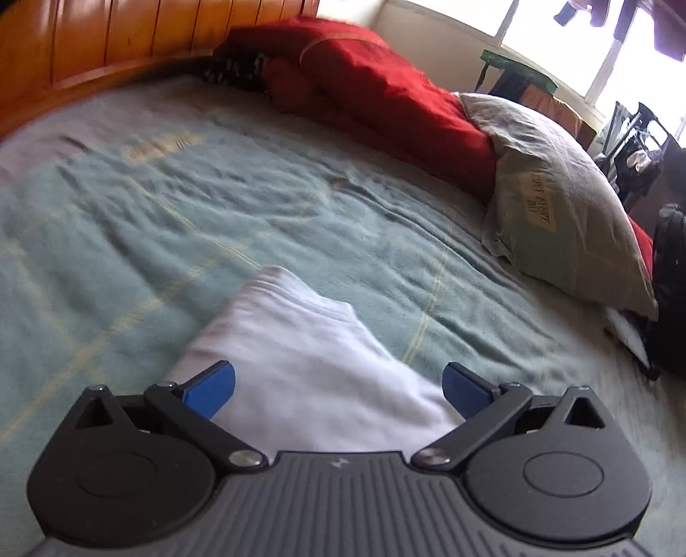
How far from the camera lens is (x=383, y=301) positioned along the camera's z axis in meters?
0.28

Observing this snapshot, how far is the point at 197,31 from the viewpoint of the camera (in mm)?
525

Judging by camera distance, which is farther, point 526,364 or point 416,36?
point 416,36

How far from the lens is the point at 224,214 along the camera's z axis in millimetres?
285

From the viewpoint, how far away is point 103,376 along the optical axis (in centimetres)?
14.7

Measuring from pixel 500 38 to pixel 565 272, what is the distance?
2057 mm

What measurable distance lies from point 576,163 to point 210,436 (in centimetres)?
73.0

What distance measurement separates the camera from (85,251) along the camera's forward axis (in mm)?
197

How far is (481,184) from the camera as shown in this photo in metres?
0.53

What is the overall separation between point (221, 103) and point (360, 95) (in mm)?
266

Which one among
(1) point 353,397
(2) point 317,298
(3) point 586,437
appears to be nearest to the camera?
(3) point 586,437

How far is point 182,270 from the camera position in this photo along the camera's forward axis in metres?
0.22

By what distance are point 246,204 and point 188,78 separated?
1.896 feet

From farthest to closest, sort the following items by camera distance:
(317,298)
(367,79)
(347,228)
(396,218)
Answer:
(367,79)
(396,218)
(347,228)
(317,298)

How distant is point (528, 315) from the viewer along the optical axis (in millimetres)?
354

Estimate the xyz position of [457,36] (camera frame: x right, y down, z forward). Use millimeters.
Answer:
(785, -1688, 1523)

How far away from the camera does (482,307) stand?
1.068ft

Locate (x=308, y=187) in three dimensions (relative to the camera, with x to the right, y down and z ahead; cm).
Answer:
(-3.7, -12.2, 37.1)

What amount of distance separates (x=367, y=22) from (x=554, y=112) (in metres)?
1.32

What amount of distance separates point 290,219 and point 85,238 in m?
0.20

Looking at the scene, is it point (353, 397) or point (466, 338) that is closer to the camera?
point (353, 397)

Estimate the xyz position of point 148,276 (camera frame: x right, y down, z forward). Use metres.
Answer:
(-0.142, -0.009, 0.207)

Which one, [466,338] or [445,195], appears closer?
[466,338]
